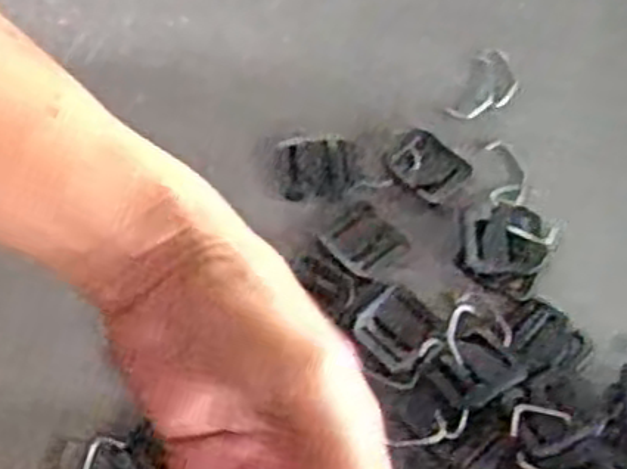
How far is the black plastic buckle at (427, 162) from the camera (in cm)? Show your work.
Endpoints: (393, 139), (457, 190)
Physical span: about 3.6 cm
Apparent span = sqrt((457 - 393)^2 + (190 - 139)^2) = 82 px
Focal length: about 1020 px
Distance = focal length * physical span / apparent span = 1020 * 3.6 / 82 = 44.8 cm
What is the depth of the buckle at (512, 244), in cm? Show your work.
Endpoints: (461, 239), (554, 239)
Physical span: about 4.0 cm
Apparent span = 554 - 461 = 93 px
Distance = focal length * physical span / apparent span = 1020 * 4.0 / 93 = 43.9 cm
